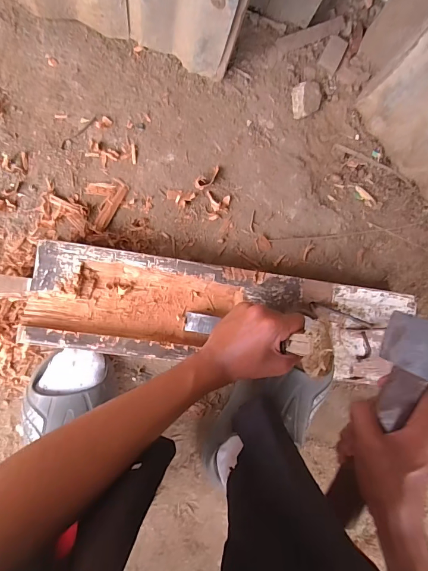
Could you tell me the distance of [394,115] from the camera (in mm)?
540

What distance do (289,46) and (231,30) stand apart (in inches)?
6.86

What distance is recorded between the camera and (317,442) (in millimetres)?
569

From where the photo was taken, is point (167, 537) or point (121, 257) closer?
point (121, 257)

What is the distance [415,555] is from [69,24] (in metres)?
0.731

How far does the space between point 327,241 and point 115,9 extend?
432 millimetres

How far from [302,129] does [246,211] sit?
171 millimetres

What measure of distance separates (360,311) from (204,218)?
0.875ft

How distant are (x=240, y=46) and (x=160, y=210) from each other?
28.2 centimetres

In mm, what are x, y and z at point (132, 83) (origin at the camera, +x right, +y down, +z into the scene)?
(-120, -296, 524)

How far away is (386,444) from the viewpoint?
329 mm

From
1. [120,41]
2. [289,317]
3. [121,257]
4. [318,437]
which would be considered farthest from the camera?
[318,437]

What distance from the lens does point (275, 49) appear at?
55.6 centimetres

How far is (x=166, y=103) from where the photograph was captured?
1.757 feet

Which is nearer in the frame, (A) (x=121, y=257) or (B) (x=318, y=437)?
(A) (x=121, y=257)

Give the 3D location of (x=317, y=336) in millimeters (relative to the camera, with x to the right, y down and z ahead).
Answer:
(109, 54, 379)

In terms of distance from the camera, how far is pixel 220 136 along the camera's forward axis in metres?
0.551

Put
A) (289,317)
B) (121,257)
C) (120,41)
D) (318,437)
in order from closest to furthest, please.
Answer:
(289,317) < (121,257) < (120,41) < (318,437)

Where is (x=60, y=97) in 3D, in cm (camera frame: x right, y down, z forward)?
(-21.7, -26.6, 50.5)

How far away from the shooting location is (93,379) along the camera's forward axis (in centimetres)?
48.4

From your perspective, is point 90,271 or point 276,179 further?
point 276,179

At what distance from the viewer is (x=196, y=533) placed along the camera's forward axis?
0.536m

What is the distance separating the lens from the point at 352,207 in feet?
1.958
